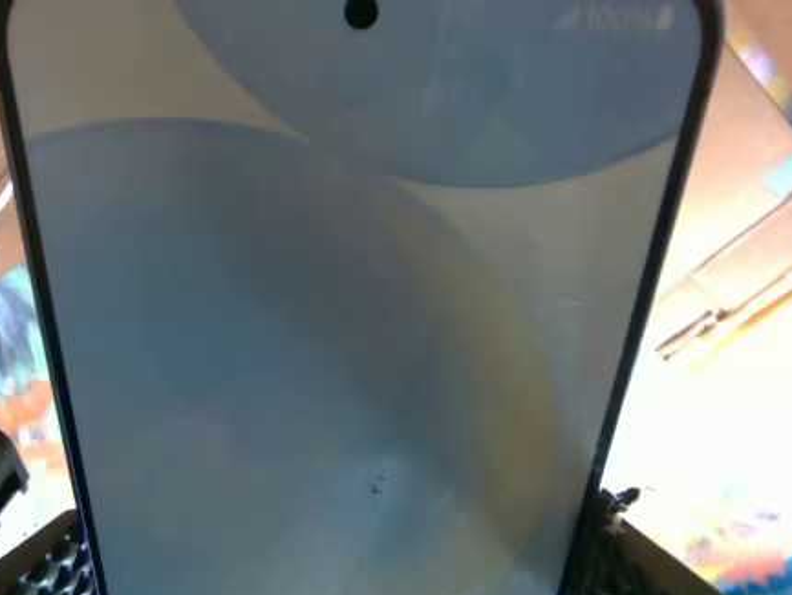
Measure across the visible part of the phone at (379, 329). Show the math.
Real size ≈ 7.6 cm
Edge pixels: (42, 329), (641, 329)
Size in the image = 641 - 42 = 599 px
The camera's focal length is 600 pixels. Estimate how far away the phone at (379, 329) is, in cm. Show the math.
Distance = focal length · real size / size in the image = 600 · 7.6 / 599 = 7.6 cm
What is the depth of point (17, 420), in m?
1.191
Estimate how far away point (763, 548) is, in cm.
108.3
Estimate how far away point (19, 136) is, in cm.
6.6
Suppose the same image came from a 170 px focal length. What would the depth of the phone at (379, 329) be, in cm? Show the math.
Distance = focal length · real size / size in the image = 170 · 7.6 / 599 = 2.2 cm
